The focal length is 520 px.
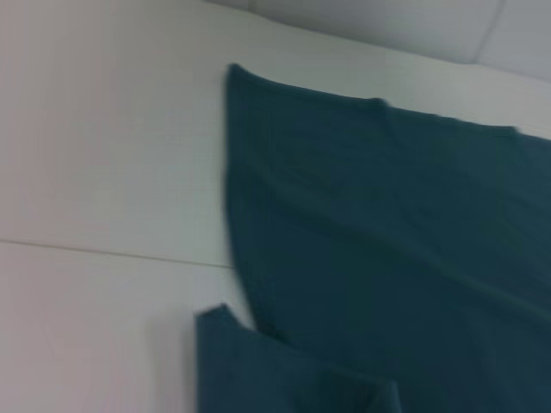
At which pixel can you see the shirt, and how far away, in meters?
[387,242], 0.419 meters

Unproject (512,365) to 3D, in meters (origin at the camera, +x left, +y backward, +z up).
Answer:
(-0.156, -0.340, -0.100)

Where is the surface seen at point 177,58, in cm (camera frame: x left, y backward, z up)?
(10.9, -62.2, 17.9)

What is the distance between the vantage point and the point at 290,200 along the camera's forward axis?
1.401ft

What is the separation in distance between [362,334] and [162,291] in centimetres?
12.6

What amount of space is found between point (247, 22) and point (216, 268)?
561mm

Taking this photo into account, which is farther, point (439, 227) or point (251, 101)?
point (251, 101)

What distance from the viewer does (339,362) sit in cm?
30.1

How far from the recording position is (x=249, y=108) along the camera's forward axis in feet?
1.796

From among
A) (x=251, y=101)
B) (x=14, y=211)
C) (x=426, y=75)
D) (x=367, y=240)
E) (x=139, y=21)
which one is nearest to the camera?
(x=14, y=211)

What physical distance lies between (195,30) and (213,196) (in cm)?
38.7

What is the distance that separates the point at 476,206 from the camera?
507mm

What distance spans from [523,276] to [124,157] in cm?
33.7

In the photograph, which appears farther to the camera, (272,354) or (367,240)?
(367,240)

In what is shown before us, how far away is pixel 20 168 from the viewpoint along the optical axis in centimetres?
37.9

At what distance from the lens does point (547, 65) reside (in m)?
0.947

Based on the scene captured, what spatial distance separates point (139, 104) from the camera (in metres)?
0.505

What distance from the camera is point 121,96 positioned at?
1.666ft
